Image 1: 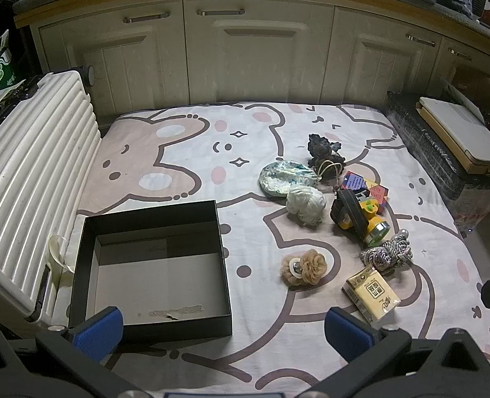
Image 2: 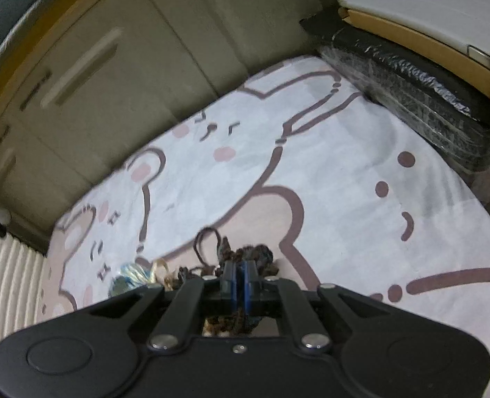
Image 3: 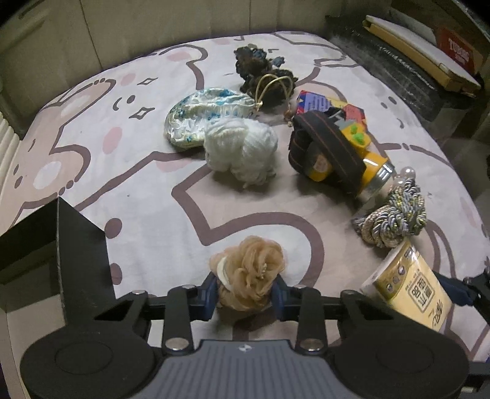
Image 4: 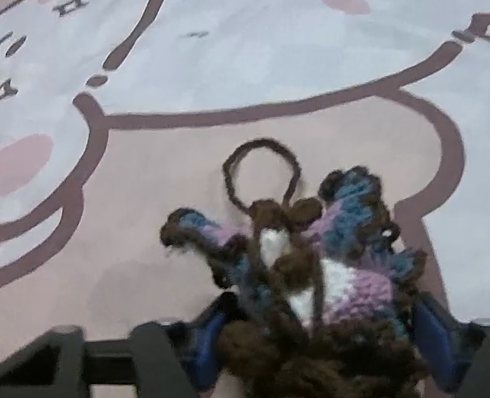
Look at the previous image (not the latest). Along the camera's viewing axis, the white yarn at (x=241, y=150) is 0.179 meters out.
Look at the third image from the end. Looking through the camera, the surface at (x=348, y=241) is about 0.205 meters away.
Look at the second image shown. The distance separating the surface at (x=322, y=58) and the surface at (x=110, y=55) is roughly 0.359 meters.
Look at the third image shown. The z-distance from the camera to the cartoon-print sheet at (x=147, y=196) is 0.202 meters.
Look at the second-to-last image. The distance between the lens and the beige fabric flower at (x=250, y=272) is 0.126 meters.
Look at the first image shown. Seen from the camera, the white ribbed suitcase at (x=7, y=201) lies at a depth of 0.305 meters.
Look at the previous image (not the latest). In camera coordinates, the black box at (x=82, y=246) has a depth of 0.139 meters.
